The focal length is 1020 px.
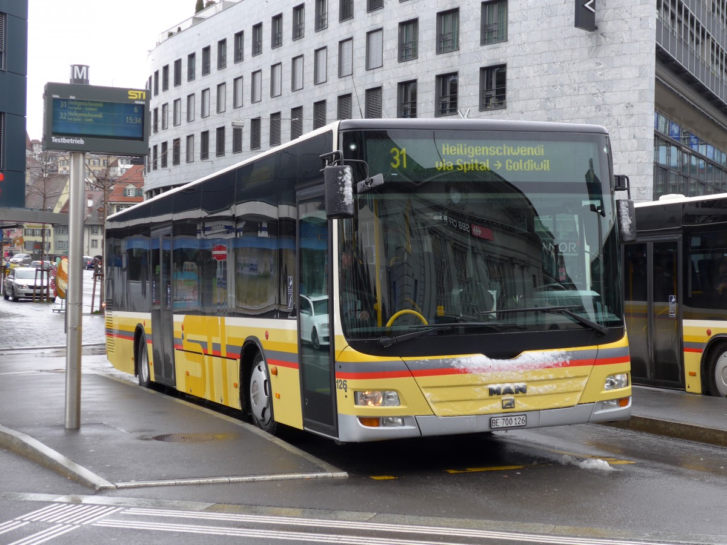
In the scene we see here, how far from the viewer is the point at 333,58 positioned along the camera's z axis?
5012 centimetres

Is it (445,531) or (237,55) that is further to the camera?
(237,55)

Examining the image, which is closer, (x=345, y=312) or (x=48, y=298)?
(x=345, y=312)

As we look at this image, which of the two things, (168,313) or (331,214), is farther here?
(168,313)

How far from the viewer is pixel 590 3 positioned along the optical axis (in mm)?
36531

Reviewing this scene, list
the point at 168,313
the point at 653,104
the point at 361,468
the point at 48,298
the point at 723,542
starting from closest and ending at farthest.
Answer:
the point at 723,542
the point at 361,468
the point at 168,313
the point at 653,104
the point at 48,298

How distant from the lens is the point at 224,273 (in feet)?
37.5

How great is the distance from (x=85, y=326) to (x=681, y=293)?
2596 cm

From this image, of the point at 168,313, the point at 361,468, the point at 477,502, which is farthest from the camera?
the point at 168,313

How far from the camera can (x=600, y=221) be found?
8578 mm

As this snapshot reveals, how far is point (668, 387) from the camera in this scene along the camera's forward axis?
14352 mm

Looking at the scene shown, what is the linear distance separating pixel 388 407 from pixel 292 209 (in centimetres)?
227

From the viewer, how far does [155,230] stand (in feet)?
48.0

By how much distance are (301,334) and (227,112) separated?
52.9 meters

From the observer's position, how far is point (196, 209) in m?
12.7

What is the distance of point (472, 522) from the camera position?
257 inches

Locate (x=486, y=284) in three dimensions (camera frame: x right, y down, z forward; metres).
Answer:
(0.97, 0.09, 8.10)

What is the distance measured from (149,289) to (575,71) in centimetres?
2606

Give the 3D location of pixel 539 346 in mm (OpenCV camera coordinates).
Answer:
(1424, 596, 8258)

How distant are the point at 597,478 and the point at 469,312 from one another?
5.45 feet

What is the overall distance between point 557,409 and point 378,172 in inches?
95.6

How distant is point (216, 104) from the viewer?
61.9m

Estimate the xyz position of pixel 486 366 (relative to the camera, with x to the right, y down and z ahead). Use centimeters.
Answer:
(98, 75, 811)
